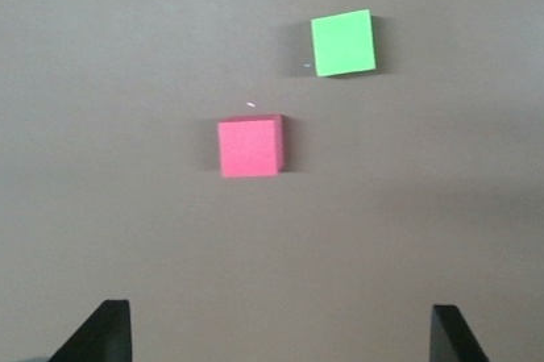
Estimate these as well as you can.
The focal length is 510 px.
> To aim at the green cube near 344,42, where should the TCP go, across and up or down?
4.2 cm to the right, then 12.8 cm up.
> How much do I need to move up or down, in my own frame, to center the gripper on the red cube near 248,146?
1.7 cm up.
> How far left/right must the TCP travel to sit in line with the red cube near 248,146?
6.2 cm to the left.
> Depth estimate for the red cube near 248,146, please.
Roughly 55.8 cm.
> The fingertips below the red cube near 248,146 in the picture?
Yes.
